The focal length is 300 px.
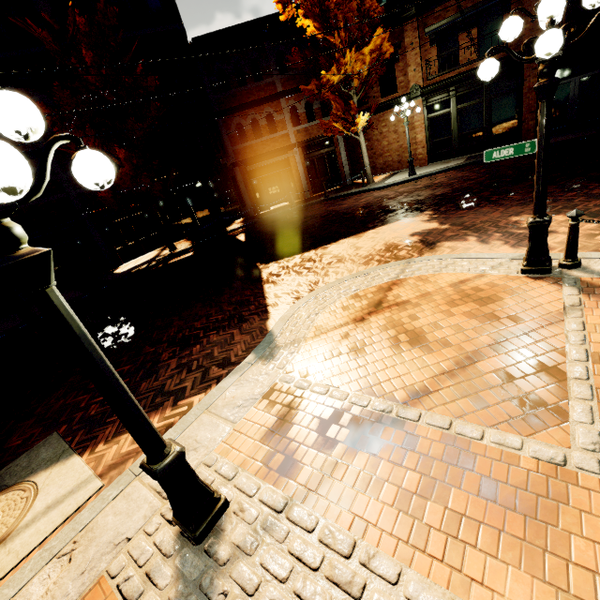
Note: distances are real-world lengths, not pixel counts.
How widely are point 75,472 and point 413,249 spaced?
300 inches

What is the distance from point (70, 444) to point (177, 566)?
124 inches

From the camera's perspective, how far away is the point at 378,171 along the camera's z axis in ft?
65.2

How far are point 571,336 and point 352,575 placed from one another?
3430 millimetres

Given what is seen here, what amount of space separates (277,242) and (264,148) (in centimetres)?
1014

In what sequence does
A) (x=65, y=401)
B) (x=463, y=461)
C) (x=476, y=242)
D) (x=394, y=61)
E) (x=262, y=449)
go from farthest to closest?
(x=394, y=61) → (x=476, y=242) → (x=65, y=401) → (x=262, y=449) → (x=463, y=461)

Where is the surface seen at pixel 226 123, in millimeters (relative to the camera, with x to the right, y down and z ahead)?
(-4477, -10750, 18250)

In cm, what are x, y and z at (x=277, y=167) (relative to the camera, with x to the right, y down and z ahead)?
(-146, -878, 1986)

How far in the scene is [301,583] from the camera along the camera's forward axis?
7.09 ft

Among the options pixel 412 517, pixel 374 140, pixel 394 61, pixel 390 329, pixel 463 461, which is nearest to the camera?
pixel 412 517

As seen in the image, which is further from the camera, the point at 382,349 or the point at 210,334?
the point at 210,334

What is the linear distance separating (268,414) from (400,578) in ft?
6.78

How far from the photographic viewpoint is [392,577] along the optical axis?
80.7 inches

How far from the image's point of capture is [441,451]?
2.74 m

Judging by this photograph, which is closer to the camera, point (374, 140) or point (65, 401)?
point (65, 401)

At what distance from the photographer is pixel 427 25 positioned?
15.1m

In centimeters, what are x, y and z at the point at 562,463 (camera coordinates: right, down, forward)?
(206, 129, 236)

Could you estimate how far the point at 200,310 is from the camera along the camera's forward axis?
25.8 ft

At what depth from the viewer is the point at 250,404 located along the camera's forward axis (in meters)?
3.96

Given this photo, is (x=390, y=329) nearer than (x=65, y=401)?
Yes

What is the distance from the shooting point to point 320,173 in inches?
805

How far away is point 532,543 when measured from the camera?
2.03m

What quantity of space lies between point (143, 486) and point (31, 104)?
3536 mm
